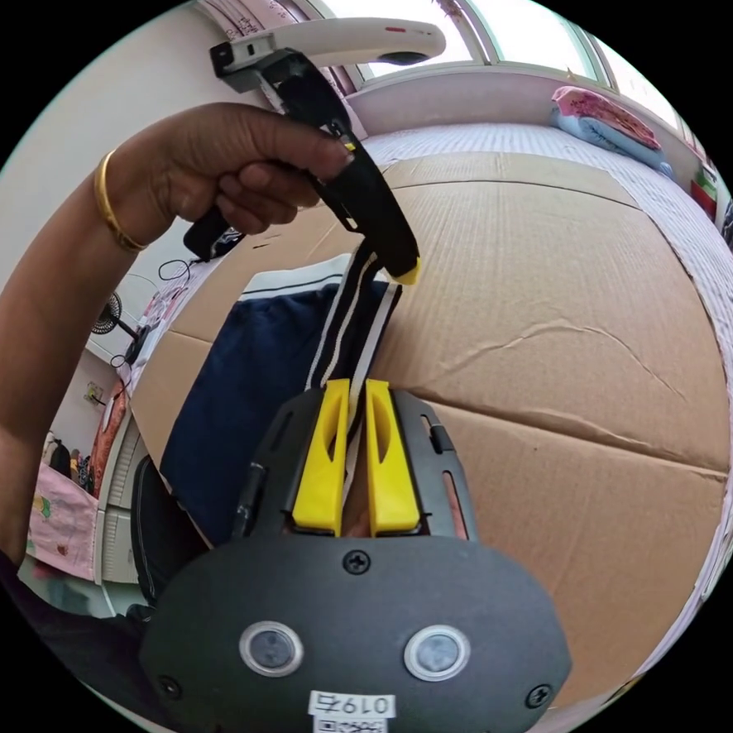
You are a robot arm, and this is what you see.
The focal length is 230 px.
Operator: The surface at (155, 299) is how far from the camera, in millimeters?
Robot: 863 mm
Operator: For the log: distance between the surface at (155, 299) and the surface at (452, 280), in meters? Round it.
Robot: 1.35 m
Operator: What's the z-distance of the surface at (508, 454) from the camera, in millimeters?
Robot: 147 mm
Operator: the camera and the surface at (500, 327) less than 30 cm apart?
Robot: yes
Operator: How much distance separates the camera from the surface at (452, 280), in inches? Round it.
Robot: 10 in
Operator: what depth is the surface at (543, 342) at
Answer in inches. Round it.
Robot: 7 in
